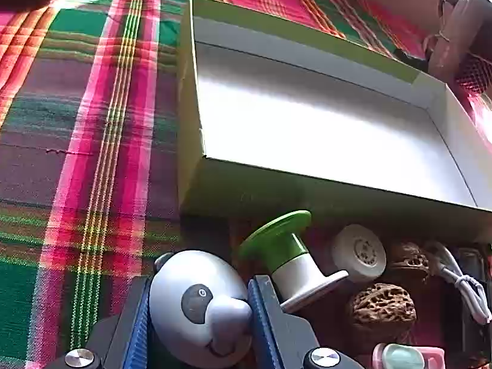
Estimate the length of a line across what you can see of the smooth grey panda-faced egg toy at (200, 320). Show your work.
True span ≈ 3.8 cm
Edges: (200, 250), (200, 368)
Span in pixels = 368 − 250 = 118 px
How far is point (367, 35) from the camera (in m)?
0.382
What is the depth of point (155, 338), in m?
0.123
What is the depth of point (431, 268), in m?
0.160
